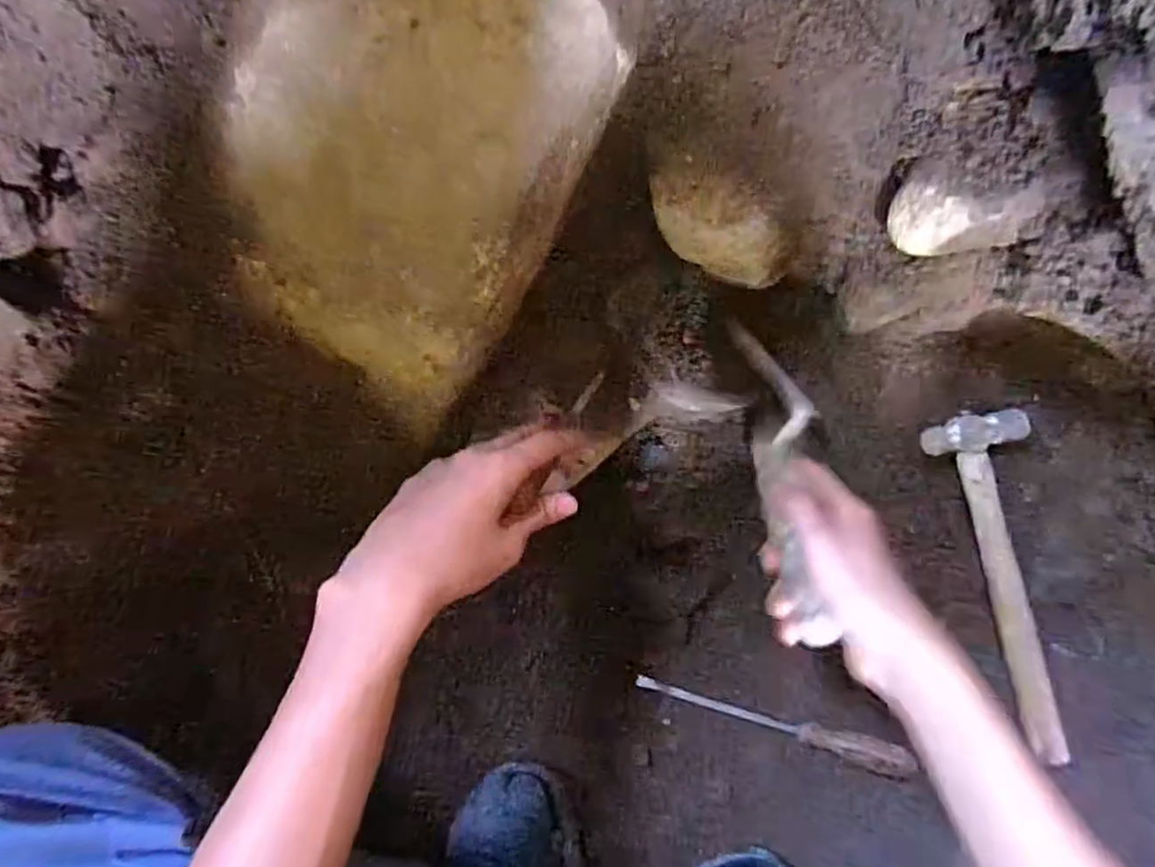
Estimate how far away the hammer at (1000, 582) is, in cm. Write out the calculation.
Edges: (1002, 409), (1045, 764)
Actual span across the line of sight ≈ 26.5 cm
Span in pixels = √((1045 − 1002)² + (764 − 409)²) = 358 px
Focal length ≈ 690 px
Distance from the camera = focal length × actual span / span in pixels = 690 × 26.5 / 358 = 51.1 cm
